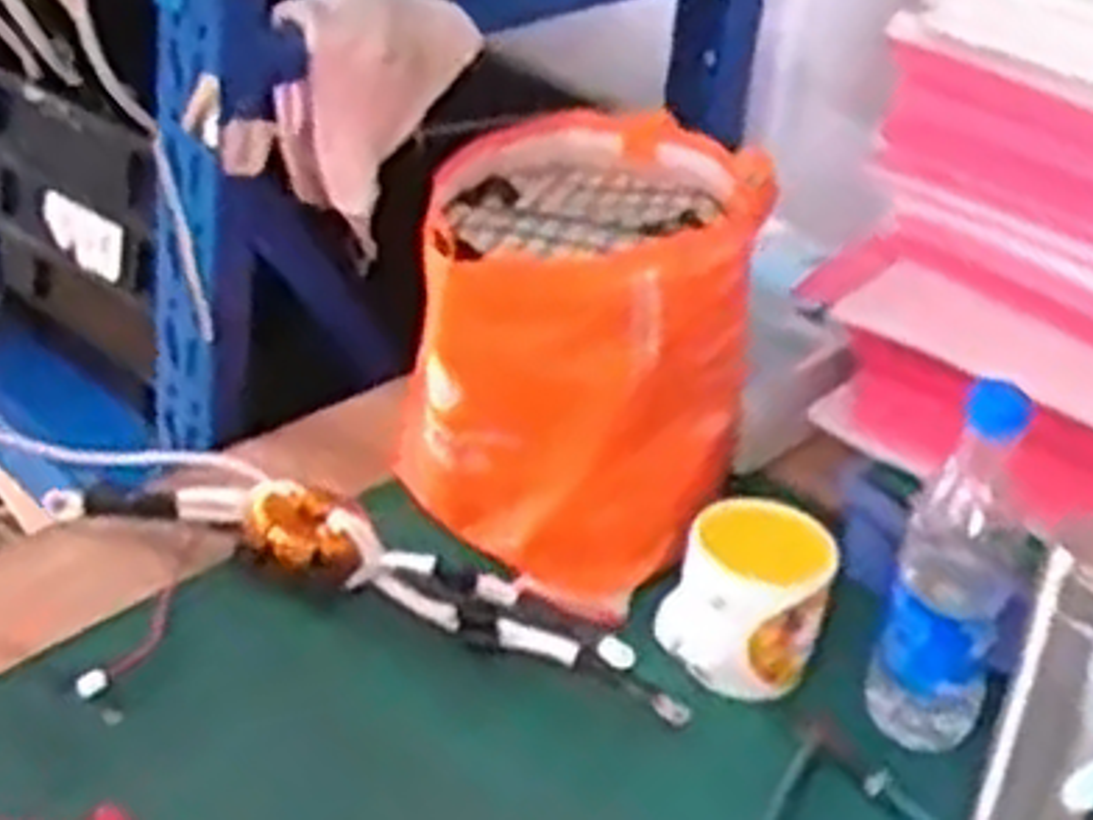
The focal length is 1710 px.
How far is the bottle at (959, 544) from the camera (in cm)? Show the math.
Edges: (1010, 383), (905, 749)
True size ~ 21.6 cm
Apparent size = sqrt((1010 - 905)**2 + (749 - 383)**2) = 381 px
Distance from the camera = focal length * true size / apparent size = 1710 * 21.6 / 381 = 96.9 cm
